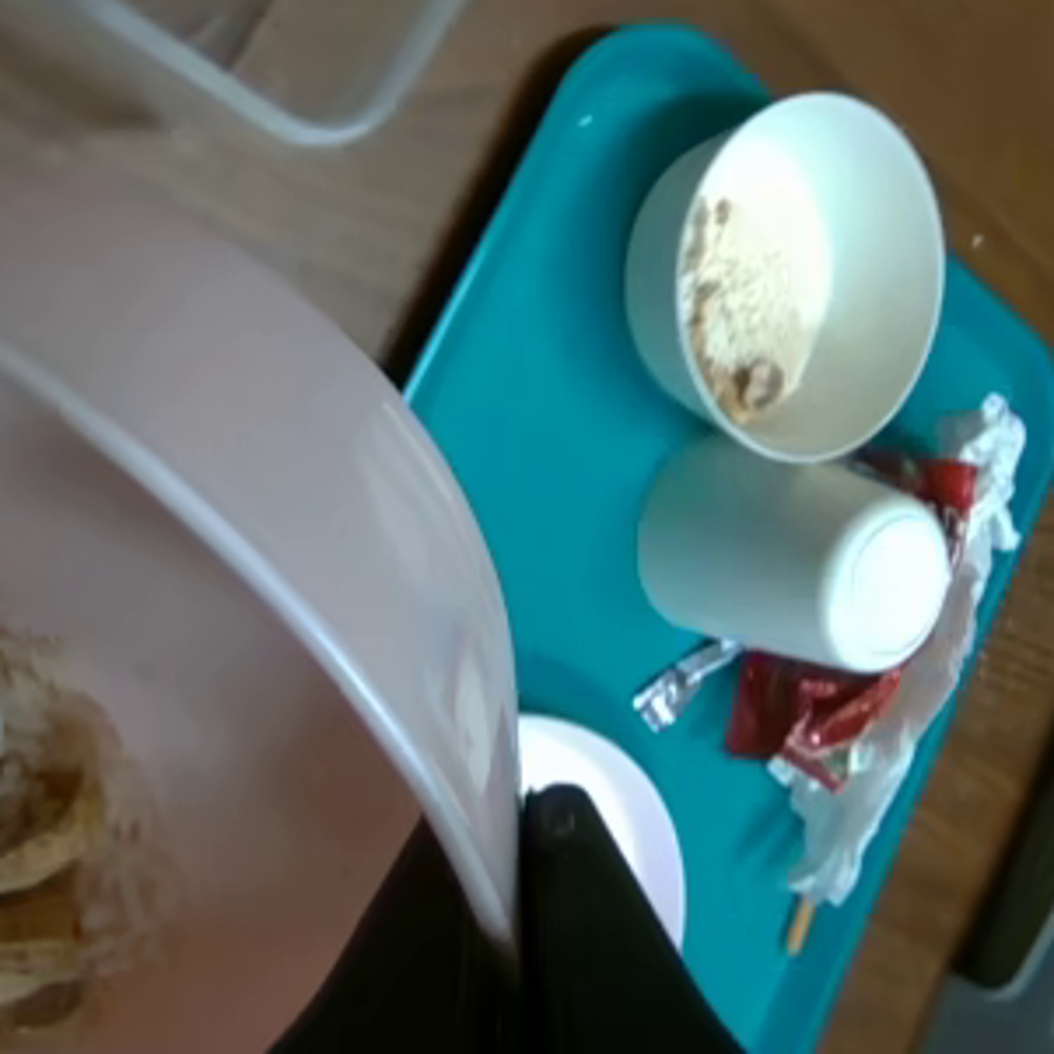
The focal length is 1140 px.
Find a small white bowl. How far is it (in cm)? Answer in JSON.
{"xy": [824, 155], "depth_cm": 39.2}
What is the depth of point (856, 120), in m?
0.374
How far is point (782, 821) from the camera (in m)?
0.467
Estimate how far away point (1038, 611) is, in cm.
54.1
